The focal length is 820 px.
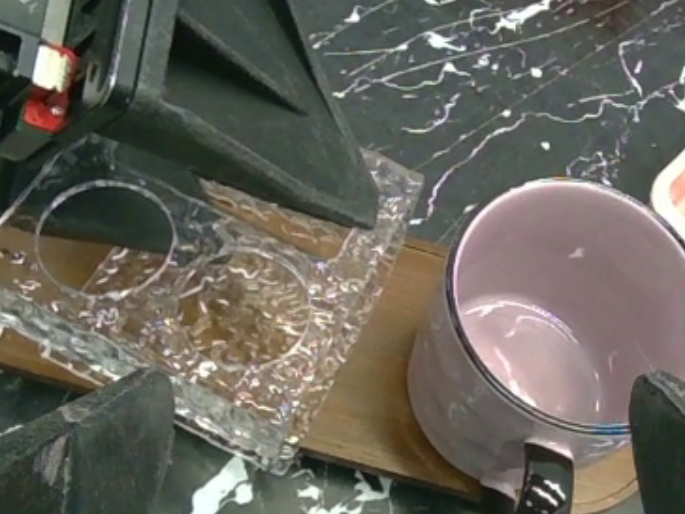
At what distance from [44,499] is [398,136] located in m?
0.33

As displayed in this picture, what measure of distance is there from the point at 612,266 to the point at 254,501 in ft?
0.53

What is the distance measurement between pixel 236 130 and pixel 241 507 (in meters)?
0.17

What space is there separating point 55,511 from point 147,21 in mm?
101

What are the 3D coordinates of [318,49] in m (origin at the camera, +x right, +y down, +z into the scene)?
(-0.011, -0.106, 0.430)

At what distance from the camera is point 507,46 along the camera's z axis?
17.67 inches

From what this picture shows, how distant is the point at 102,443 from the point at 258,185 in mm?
91

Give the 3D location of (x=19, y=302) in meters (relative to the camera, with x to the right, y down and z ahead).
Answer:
(-0.092, 0.013, 0.246)

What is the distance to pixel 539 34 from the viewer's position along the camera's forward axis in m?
0.46

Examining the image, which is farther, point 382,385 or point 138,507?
point 382,385

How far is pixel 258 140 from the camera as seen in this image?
0.20m

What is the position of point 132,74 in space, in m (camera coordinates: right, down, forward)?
(-0.040, -0.035, 0.166)

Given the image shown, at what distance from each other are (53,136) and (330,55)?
0.853 ft

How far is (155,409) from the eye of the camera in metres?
0.14

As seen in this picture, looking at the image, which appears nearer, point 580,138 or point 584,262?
point 584,262

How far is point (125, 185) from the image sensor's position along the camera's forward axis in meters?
0.27

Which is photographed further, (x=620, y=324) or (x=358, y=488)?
(x=358, y=488)

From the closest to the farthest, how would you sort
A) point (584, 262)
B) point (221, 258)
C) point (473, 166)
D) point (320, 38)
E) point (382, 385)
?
point (221, 258)
point (584, 262)
point (382, 385)
point (473, 166)
point (320, 38)

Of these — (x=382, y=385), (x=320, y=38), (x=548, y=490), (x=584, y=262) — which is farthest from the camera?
(x=320, y=38)

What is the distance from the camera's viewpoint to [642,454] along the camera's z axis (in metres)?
0.13

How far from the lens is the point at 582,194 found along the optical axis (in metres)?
0.27

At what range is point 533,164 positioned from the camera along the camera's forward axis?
16.23 inches

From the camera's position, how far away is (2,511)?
9.4 centimetres
